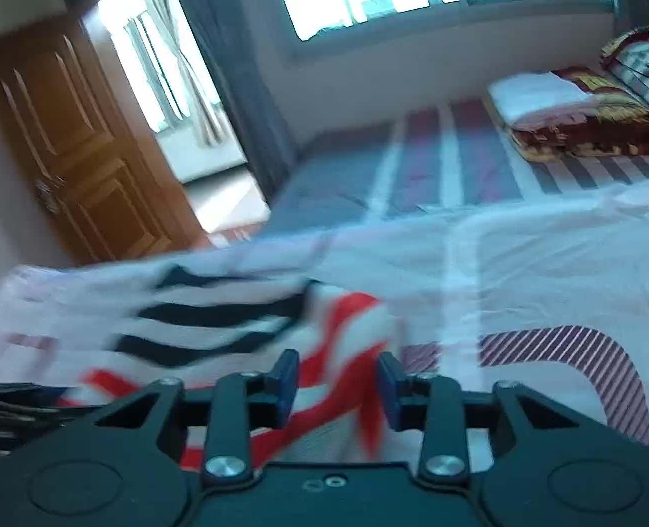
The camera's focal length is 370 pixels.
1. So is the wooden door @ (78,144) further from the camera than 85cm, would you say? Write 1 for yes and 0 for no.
1
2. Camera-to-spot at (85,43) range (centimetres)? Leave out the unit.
158
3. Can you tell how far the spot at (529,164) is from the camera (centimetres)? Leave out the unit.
86
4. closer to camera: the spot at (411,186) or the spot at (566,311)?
spot at (566,311)
